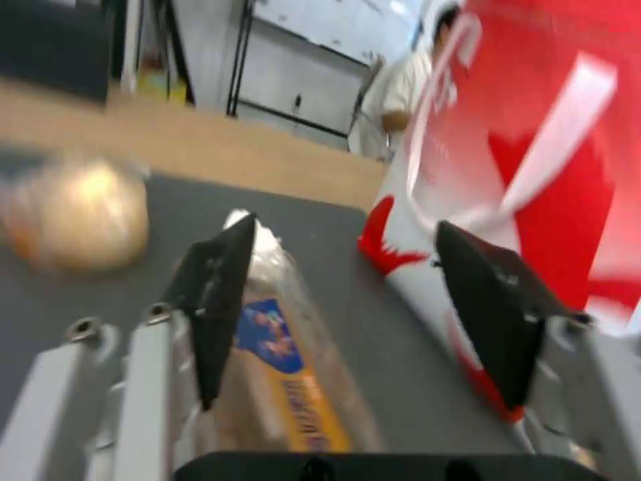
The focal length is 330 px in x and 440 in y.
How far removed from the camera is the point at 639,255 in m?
0.23

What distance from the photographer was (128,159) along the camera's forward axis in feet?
1.33

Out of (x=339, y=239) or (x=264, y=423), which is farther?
(x=339, y=239)

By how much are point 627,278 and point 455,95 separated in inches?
6.62

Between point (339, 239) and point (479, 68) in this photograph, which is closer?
point (479, 68)

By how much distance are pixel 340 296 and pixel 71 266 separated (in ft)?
0.81

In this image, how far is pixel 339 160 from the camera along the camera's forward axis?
0.75 meters

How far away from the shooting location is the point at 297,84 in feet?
11.14

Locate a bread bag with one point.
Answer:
[280,360]

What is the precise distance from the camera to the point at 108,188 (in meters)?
0.25

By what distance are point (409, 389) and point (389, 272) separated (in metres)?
0.13

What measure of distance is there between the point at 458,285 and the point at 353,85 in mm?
3808

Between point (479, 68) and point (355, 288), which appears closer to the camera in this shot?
point (479, 68)

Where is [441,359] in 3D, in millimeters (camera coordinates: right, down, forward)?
(132, 97, 352)

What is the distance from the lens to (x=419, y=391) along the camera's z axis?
0.30m

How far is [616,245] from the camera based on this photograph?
0.23 meters

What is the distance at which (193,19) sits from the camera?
2661 mm

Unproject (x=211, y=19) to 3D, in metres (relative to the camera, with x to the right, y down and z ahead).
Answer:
(-0.903, -1.378, 2.714)
